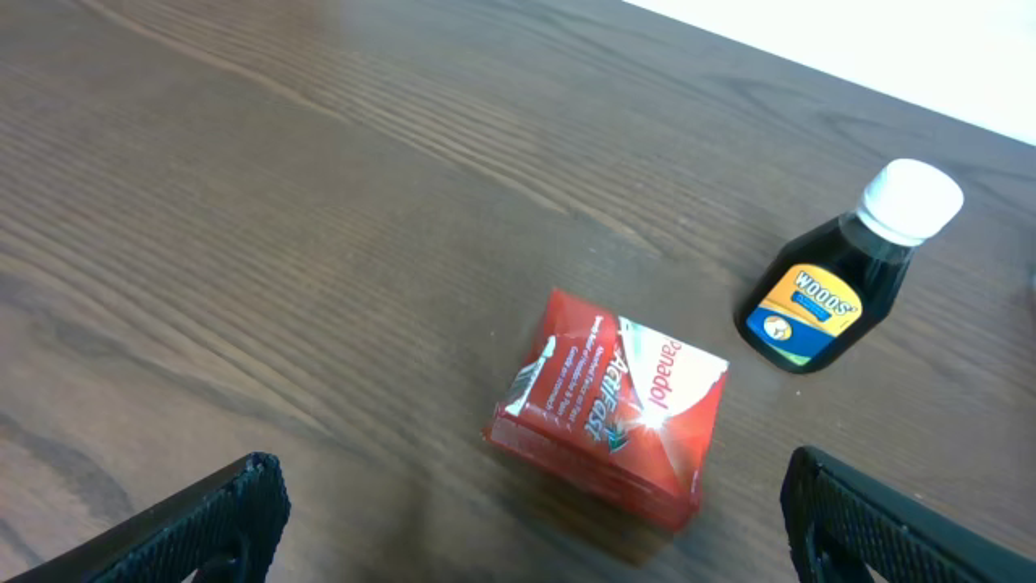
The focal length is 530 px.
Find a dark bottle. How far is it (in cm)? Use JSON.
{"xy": [821, 297], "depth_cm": 23.4}
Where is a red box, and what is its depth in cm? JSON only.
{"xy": [606, 410], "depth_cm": 20.4}
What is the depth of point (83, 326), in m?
0.228
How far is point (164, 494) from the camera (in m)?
0.192
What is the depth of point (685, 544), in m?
0.210
